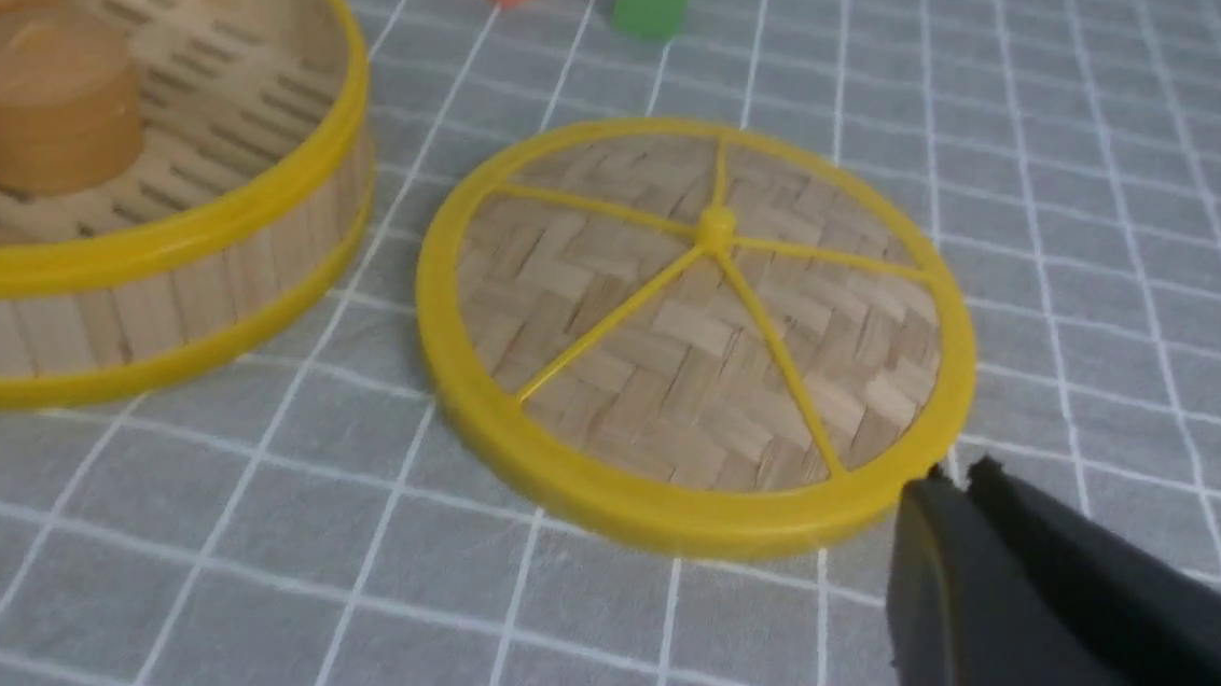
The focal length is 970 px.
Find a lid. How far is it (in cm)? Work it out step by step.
Location: (699, 345)
Edges: (430, 290), (971, 388)
Span in pixels = sqrt((971 - 430)^2 + (388 - 290)^2) = 550 px
Real span: about 21.1 cm
Depth = focal length * real span / span in pixels = 970 * 21.1 / 550 = 37.2 cm
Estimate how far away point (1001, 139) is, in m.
0.535
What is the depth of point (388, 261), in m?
0.416
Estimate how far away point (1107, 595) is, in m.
0.087
